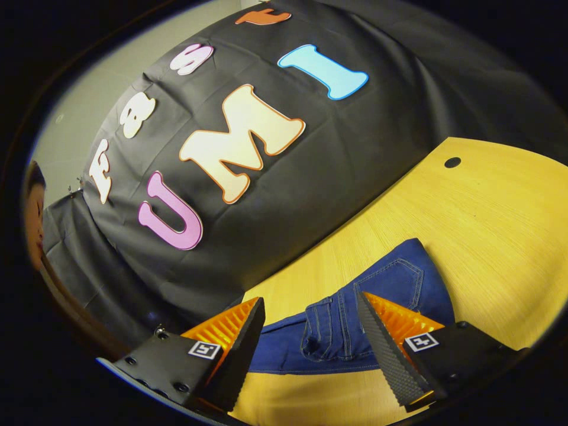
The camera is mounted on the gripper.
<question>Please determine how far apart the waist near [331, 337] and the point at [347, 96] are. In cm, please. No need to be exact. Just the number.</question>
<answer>70</answer>
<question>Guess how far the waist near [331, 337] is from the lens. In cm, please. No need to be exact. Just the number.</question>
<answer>26</answer>
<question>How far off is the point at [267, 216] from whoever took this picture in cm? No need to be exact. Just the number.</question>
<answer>61</answer>
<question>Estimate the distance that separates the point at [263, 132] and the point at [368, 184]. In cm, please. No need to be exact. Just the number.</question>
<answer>37</answer>
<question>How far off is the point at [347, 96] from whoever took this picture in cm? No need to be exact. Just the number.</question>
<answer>47</answer>
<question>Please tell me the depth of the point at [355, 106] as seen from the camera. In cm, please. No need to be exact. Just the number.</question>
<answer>47</answer>
